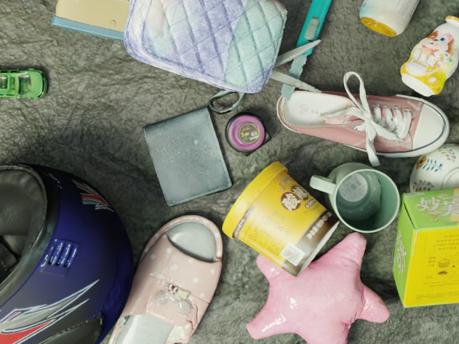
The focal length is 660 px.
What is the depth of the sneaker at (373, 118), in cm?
88.3
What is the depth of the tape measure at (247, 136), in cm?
90.3
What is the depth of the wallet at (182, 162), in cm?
91.2
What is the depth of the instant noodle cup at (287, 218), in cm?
85.5
